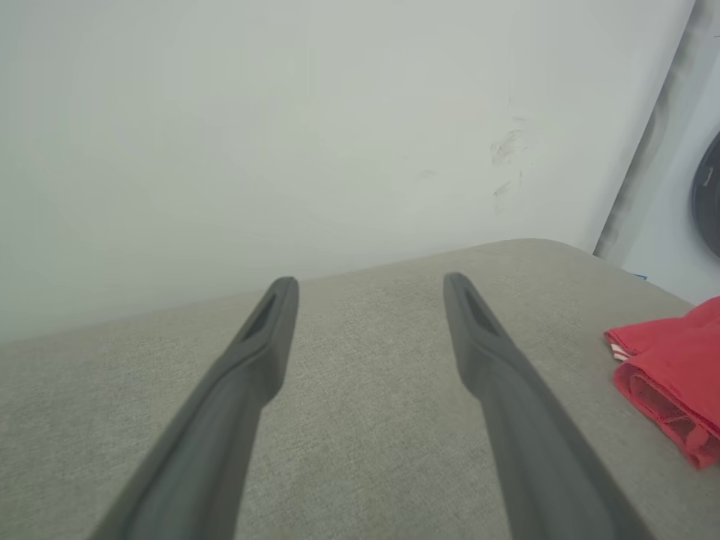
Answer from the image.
Order the spot at (293, 491) and the spot at (525, 205) by distance to the camera: which is closest?
spot at (293, 491)
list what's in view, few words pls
Gripper fingers, grey surface, pale wall, folded cloth, part of a round dark object
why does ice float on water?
Ice floats because it is less dense than liquid water.
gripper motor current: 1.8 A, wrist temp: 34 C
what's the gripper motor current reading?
The gripper motor current is 1.8 A.
Going by depth from the camera, is the spot at (403, 59) the nearer one relative to the spot at (611, 200)?
yes
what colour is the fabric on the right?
The fabric is red.
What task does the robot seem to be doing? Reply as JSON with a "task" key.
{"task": "possibly handling or folding cloth"}
Which one is closer up, the spot at (538, 223) or the white wall located at (211, 112)?
white wall located at (211, 112)
